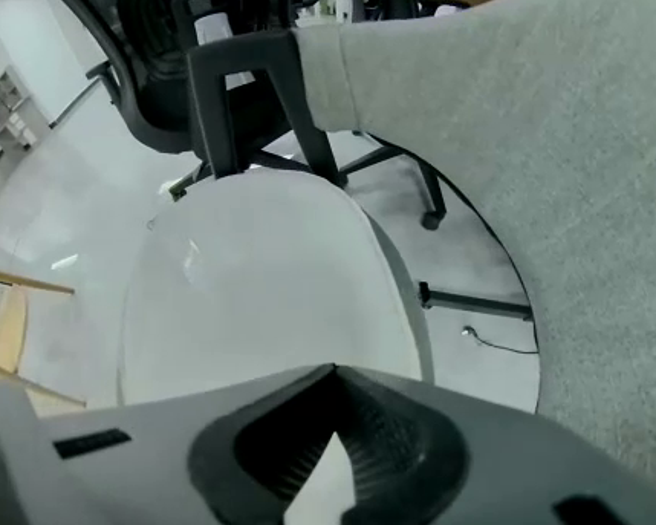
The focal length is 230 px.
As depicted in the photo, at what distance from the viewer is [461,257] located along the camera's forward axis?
760 mm

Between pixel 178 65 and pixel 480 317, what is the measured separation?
1.060 m

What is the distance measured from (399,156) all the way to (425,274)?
56.8 cm

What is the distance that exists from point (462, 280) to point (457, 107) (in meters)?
0.698

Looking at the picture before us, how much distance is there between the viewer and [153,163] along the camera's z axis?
111.4cm

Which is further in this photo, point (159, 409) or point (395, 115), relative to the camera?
point (395, 115)

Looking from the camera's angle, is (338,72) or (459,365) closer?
(338,72)

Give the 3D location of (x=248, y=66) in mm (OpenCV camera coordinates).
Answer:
(-84, -200, 189)

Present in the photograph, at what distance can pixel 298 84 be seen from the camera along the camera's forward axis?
20.9cm

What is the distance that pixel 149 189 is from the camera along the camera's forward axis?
3.394 feet

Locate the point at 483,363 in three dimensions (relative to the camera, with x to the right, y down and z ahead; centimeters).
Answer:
(49.1, 32.4, 61.4)

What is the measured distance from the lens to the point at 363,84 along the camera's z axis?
0.191m

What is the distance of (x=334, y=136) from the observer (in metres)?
1.046

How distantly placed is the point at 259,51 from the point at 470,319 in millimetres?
827

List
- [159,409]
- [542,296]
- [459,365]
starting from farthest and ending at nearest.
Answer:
[459,365], [542,296], [159,409]

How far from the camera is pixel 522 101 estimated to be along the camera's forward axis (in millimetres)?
118

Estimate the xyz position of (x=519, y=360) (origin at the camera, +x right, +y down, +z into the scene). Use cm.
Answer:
(62.9, 33.0, 59.7)

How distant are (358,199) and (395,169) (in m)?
0.239

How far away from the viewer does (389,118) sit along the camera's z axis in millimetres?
210

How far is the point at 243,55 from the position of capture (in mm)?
179

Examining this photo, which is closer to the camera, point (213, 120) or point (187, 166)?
point (213, 120)

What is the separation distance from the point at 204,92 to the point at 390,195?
79.3cm

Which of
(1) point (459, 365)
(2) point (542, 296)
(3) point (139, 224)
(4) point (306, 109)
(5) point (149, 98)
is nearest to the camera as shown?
(2) point (542, 296)
